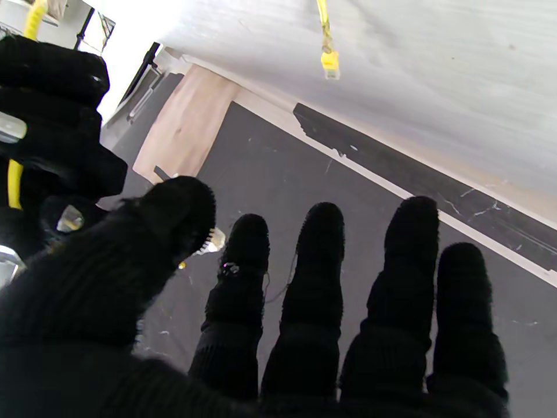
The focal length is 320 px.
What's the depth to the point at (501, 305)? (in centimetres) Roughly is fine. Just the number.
40
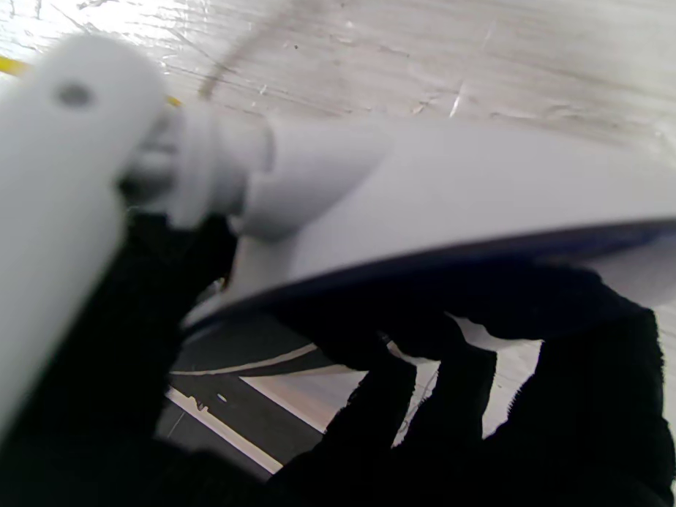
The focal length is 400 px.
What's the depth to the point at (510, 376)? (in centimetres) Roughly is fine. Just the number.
21
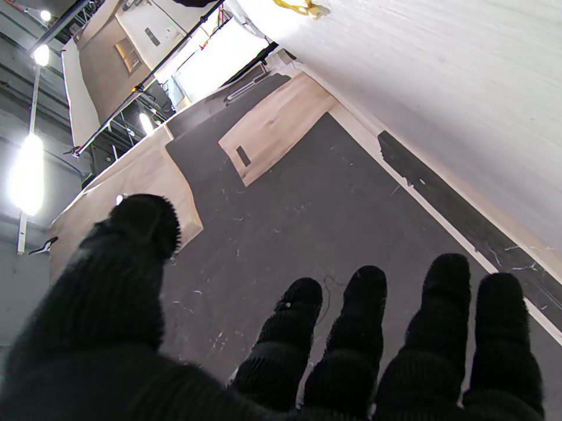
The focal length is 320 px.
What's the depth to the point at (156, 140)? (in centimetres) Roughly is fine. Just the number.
104
